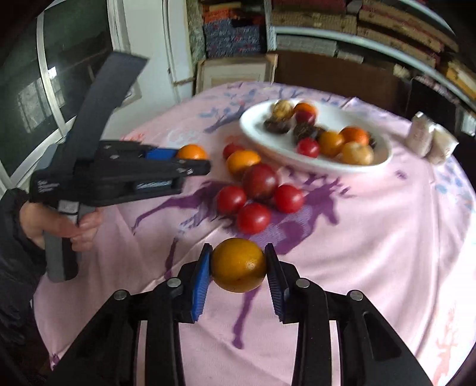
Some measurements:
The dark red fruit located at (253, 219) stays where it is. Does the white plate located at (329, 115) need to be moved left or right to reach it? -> left
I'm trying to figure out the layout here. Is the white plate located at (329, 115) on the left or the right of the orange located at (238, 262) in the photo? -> right
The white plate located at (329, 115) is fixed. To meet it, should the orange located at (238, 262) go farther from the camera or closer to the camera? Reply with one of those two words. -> farther
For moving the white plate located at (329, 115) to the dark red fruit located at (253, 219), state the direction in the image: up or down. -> down
